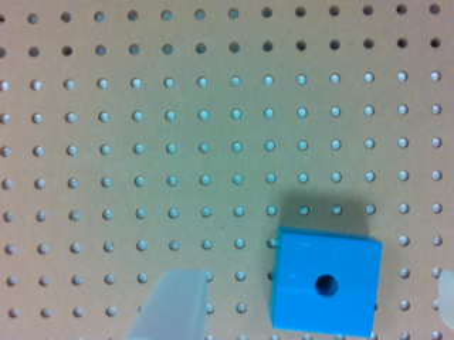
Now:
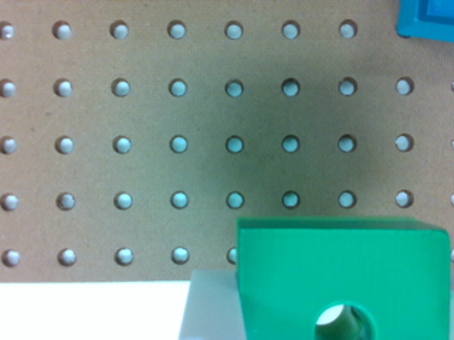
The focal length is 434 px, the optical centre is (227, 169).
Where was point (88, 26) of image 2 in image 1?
[93, 310]
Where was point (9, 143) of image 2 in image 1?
out of view
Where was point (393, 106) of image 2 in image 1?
out of view
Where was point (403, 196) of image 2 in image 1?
out of view
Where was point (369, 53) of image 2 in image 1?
[254, 322]
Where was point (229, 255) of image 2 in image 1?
out of view
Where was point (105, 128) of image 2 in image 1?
out of view
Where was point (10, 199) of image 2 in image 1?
out of view
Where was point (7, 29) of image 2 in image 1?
[47, 312]
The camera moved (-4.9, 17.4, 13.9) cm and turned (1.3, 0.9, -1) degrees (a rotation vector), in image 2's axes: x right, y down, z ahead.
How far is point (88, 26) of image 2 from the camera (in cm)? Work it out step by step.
In image 1: (93, 310)
Lens distortion: small
Corrected for the turn = (93, 310) rotated by (-1.3, -0.9, 1) degrees = (82, 319)
Disparity in y = 319 - 26 = 293 px
Pixels from centre = 319 - 169 = 150 px
Depth = (focal length × move down - pixels from centre × move ahead) / disparity = (434 × 17.4 - 150 × 13.9) / 293 = (7551.6 - 2085) / 293 = 5466.6 / 293 = 18.7 cm
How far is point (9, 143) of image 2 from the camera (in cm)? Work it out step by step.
In image 1: out of view, so can't triangulate
Depth ≈ 19.1 cm
